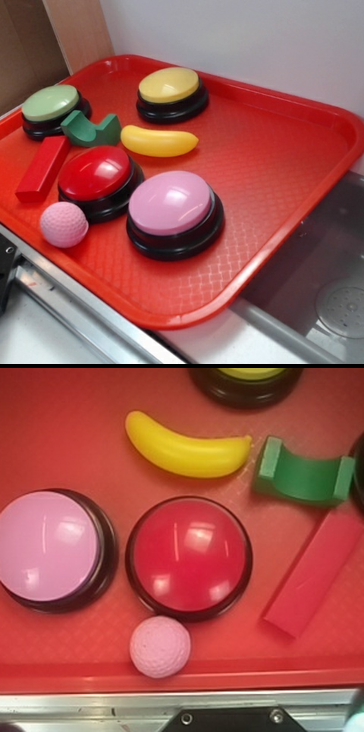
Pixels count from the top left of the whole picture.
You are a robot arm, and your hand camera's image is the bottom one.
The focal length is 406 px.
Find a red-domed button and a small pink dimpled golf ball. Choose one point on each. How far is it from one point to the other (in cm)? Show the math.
Red-domed button: pixel (189, 557), depth ≈ 25.9 cm
Small pink dimpled golf ball: pixel (158, 645), depth ≈ 25.4 cm
Gap in the image plane ≈ 5.9 cm
Depth gap = 25.9 - 25.4 = 0.5 cm
Total distance = √(gap in the image plane² + depth gap²) = √(5.9² + 0.5²) = 5.9 cm
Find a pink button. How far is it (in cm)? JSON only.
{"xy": [47, 548], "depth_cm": 25.2}
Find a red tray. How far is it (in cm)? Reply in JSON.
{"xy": [35, 403], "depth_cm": 28.8}
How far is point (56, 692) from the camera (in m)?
0.270
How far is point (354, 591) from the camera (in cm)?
28.9
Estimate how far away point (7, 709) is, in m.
0.275
